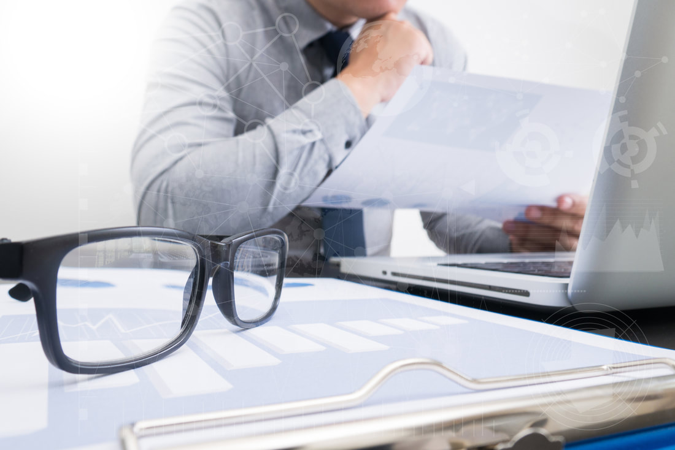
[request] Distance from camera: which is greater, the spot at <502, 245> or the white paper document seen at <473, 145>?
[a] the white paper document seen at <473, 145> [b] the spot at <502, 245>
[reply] [b] the spot at <502, 245>
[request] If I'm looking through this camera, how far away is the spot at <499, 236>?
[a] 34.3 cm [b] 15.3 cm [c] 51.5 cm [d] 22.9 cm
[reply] [c] 51.5 cm
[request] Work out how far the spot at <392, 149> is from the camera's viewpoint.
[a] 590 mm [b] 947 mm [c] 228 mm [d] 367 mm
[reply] [d] 367 mm
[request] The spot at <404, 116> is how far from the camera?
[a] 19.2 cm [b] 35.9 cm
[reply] [b] 35.9 cm
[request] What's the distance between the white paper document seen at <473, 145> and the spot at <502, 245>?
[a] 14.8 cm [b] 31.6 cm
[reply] [a] 14.8 cm
